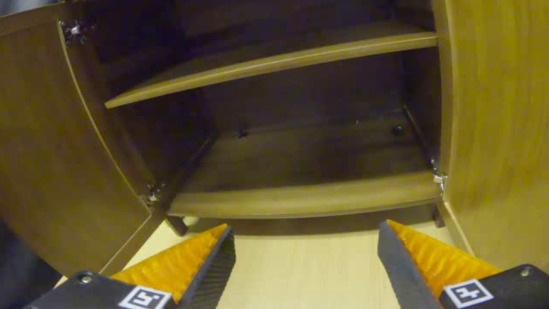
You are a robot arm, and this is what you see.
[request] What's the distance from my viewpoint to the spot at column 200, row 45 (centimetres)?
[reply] Approx. 31.7 centimeters
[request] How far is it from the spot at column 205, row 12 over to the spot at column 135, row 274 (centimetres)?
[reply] Approx. 32.0 centimeters
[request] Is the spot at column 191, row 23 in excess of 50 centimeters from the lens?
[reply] No
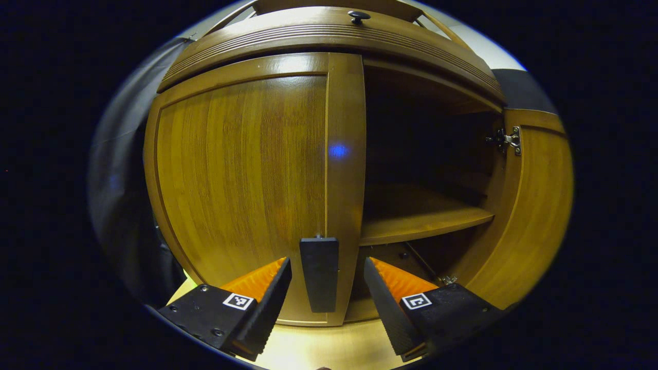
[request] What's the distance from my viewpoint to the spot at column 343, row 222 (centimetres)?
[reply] Approx. 15.1 centimeters
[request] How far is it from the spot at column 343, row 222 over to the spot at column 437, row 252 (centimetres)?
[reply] Approx. 38.0 centimeters
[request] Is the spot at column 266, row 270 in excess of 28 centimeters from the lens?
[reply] No
